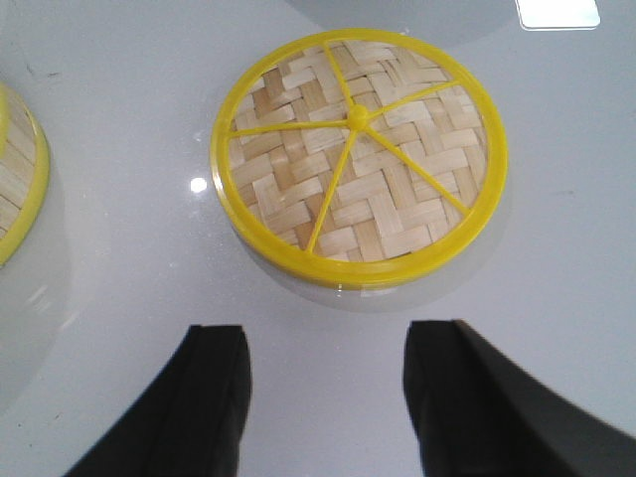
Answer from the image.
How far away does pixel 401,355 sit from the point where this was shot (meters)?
0.320 m.

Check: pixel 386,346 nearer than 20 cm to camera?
no

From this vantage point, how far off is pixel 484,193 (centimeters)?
Roughly 34.4 cm from the viewpoint.

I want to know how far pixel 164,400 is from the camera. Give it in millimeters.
Estimated at 86 mm.

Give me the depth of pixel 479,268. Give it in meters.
0.343 m, roughly.

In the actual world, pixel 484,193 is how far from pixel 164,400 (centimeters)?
Around 30.1 cm.

